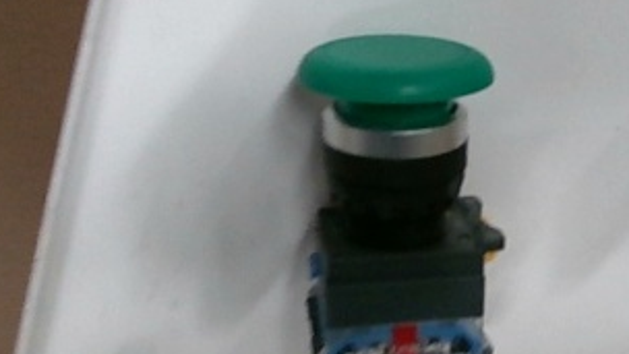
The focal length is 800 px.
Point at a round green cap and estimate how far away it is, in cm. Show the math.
Location: (390, 81)
Opposite edges: (303, 82), (489, 82)
Apparent size = 489 - 303 = 186 px
Real size: about 4.5 cm
Depth = focal length * real size / apparent size = 800 * 4.5 / 186 = 19.4 cm
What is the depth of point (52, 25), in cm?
25.0
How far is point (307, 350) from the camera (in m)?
0.248
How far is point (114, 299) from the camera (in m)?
0.234
